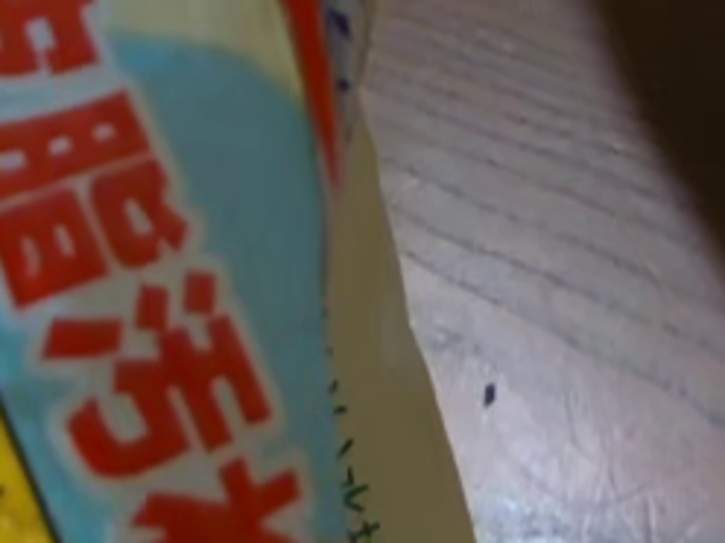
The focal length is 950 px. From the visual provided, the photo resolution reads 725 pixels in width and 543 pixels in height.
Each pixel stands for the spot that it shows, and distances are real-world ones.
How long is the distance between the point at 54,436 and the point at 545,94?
0.511 feet

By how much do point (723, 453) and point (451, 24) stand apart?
0.320 ft

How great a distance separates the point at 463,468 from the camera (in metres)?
0.22

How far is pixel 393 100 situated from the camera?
0.21m

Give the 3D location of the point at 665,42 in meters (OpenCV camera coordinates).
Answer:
(0.052, -0.041, 0.186)

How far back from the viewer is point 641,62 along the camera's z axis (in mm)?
188

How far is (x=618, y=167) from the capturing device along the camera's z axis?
194 millimetres

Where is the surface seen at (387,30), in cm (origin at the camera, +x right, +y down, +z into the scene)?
(0.4, -5.1, 20.5)

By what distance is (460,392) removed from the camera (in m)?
0.22

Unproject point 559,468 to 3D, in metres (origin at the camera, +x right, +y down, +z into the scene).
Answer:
(0.039, 0.041, 0.213)

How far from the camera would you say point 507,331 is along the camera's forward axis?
211 millimetres

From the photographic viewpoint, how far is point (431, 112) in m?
0.21

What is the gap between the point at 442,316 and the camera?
0.22 m

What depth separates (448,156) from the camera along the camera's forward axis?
206 mm
